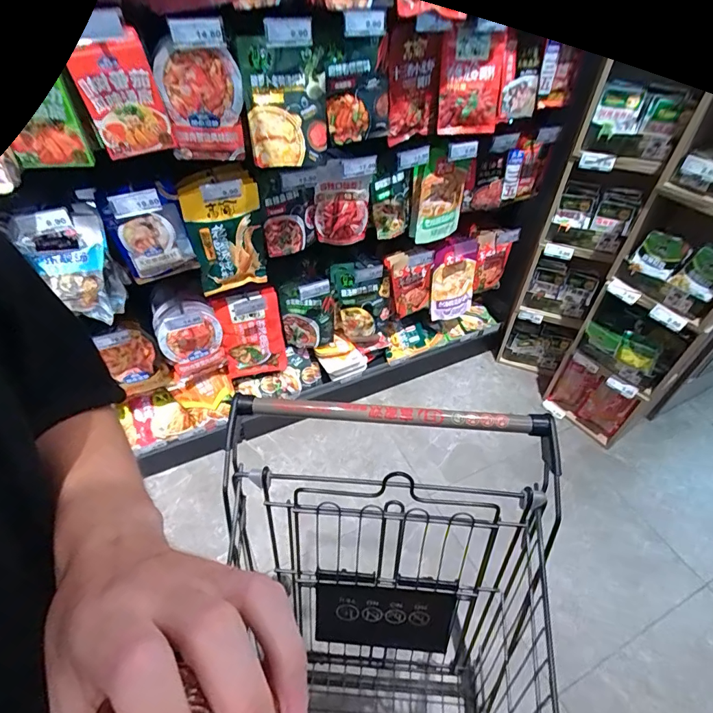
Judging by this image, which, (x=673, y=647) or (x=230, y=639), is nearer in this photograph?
(x=230, y=639)

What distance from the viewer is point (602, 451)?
1.527m

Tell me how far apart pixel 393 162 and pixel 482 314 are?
2.816 ft

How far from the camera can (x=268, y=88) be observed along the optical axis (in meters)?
0.888

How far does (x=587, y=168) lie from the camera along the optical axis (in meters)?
1.252

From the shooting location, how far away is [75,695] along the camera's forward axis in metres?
0.176

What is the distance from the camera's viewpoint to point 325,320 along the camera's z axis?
4.665ft

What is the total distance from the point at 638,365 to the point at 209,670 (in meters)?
1.490

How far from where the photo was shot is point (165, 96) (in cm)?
86.4

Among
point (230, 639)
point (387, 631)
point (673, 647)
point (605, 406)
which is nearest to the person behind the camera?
point (230, 639)

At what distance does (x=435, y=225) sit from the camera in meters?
1.356

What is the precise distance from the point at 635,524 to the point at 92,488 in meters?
1.580

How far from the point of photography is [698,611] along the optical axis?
1.168 m

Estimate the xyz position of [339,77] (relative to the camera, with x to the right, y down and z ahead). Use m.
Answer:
(-0.039, -0.628, 0.942)

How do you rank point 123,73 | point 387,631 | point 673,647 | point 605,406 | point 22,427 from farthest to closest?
1. point 605,406
2. point 673,647
3. point 123,73
4. point 387,631
5. point 22,427

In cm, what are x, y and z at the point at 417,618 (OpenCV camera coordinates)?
(9.8, 41.7, 66.6)

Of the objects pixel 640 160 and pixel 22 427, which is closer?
pixel 22 427

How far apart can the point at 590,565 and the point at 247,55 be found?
161.4cm

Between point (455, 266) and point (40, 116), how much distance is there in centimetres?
122.0

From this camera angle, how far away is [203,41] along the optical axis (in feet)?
2.498

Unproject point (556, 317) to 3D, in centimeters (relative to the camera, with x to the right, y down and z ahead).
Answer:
(76.1, -15.0, 159.1)

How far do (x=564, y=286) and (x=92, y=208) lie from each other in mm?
1544

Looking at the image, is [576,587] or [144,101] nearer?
[144,101]
